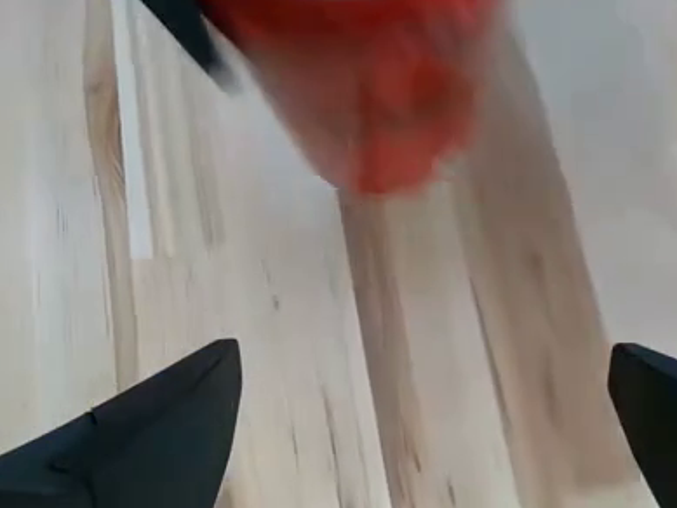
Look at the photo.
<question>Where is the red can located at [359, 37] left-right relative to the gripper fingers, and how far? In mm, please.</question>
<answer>left 15</answer>
